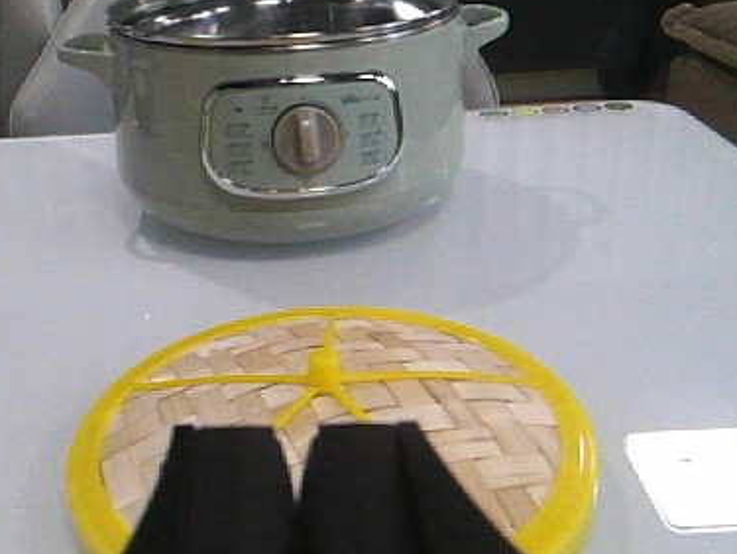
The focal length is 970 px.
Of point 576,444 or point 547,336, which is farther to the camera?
point 547,336

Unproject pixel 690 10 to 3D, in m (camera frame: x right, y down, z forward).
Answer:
(0.549, -0.457, 1.703)

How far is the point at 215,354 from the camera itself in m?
0.462

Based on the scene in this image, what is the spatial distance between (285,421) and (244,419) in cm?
1.8

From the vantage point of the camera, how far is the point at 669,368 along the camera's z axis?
499mm

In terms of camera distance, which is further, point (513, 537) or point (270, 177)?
point (270, 177)

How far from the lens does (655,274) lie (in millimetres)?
593

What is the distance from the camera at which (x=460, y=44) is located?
2.079 feet

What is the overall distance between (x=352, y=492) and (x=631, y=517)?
1.056ft

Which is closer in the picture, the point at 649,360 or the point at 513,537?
the point at 513,537

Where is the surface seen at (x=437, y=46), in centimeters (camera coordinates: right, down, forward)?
(4.2, -14.3, 60.0)

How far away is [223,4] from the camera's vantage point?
24.32 inches

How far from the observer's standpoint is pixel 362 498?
0.339 ft

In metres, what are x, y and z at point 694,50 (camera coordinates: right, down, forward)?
(0.541, -0.380, 1.662)

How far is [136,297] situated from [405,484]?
0.485 m

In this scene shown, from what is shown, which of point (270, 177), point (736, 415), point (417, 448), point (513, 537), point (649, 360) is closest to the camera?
point (417, 448)

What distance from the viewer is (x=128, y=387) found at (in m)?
0.445

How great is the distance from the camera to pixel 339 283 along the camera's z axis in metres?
0.585

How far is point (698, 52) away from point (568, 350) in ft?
4.215

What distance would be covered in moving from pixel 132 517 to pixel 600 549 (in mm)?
178

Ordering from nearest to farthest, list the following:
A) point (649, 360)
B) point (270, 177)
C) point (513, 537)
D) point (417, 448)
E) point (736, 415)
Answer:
point (417, 448)
point (513, 537)
point (736, 415)
point (649, 360)
point (270, 177)

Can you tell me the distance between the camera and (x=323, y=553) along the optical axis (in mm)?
96

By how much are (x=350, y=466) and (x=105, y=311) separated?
471 mm
